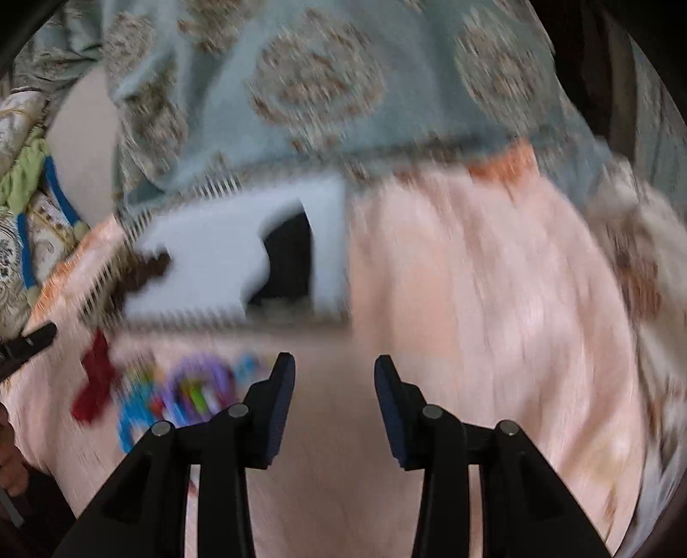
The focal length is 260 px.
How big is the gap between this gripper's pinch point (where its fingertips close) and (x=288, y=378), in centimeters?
3.2

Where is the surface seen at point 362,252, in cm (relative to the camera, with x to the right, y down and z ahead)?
(2.7, -3.7, 23.5)

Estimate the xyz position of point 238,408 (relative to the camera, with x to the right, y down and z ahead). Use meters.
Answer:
(-0.031, 0.038, 0.076)

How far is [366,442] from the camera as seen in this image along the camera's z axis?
132 mm

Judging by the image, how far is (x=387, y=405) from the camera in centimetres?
9.1

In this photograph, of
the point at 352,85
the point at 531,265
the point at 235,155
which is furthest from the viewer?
the point at 235,155

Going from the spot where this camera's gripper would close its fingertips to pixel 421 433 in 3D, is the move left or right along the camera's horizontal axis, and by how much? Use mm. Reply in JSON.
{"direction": "right", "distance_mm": 27}

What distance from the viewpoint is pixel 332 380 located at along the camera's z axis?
0.539 feet

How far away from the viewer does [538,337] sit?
14.5 cm

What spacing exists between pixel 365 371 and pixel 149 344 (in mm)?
202

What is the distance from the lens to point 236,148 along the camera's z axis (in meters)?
0.35

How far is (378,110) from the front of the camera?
29.1 cm

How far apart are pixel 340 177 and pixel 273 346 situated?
0.748ft

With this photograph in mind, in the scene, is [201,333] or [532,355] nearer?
[532,355]

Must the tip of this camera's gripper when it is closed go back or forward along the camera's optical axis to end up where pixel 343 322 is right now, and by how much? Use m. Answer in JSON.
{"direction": "forward", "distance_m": 0.062}

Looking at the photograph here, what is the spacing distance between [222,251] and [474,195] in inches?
10.93

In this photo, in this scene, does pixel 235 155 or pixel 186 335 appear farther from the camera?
pixel 235 155

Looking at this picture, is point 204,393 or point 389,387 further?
point 204,393

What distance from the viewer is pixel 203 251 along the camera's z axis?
0.28 metres

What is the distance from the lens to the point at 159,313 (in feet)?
0.76

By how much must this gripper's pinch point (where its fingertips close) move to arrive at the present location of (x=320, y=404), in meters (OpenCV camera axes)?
(-0.008, 0.033, 0.024)

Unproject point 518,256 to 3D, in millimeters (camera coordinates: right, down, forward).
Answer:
(153, -30, 176)

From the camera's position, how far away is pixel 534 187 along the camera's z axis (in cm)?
24.9

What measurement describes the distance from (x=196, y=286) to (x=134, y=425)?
0.15 meters

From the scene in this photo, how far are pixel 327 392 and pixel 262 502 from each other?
82 mm

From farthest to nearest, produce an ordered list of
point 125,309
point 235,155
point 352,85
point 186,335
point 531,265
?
1. point 235,155
2. point 352,85
3. point 125,309
4. point 186,335
5. point 531,265

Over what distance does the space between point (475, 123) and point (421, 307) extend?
11.82 inches
